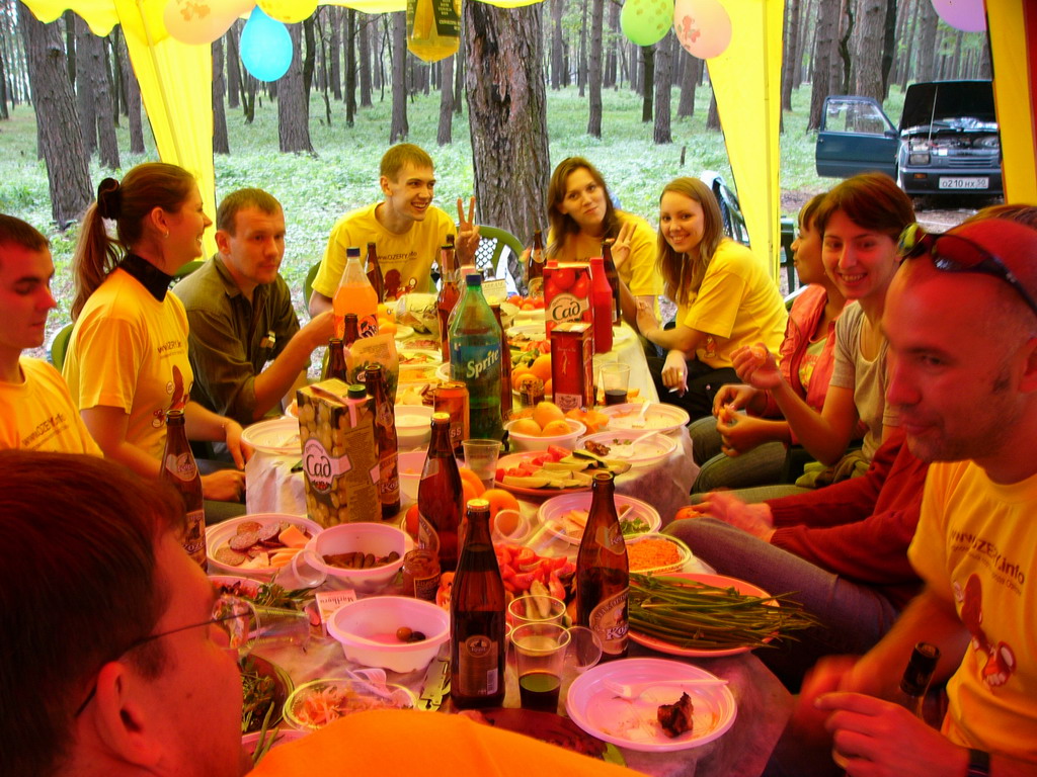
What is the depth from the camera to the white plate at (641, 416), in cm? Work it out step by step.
Edge pixels: (606, 414), (689, 419)
Actual size parallel to the image plane ≈ 27.6 cm
Size in the image = √((689 − 606)² + (419 − 414)²) = 83 px
Focal length ≈ 840 px
Distance = focal length × actual size / size in the image = 840 × 27.6 / 83 = 279.3 cm
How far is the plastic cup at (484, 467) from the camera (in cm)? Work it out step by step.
Edge pixels: (487, 439), (487, 488)
Actual size parallel to the image plane ≈ 12.6 cm
Size in the image = 488 − 439 = 49 px
Distance = focal length × actual size / size in the image = 840 × 12.6 / 49 = 216.0 cm
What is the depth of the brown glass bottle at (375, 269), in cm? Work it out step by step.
Edge pixels: (368, 243), (382, 302)
Actual size parallel to the image plane ≈ 32.3 cm
Size in the image = √((382 − 368)² + (302 − 243)²) = 61 px
Distance = focal length × actual size / size in the image = 840 × 32.3 / 61 = 444.8 cm
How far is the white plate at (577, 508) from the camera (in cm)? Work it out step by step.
Edge pixels: (540, 523), (655, 509)
Actual size parallel to the image plane ≈ 28.5 cm
Size in the image = √((655 − 540)² + (523 − 509)²) = 116 px
Distance = focal length × actual size / size in the image = 840 × 28.5 / 116 = 206.4 cm
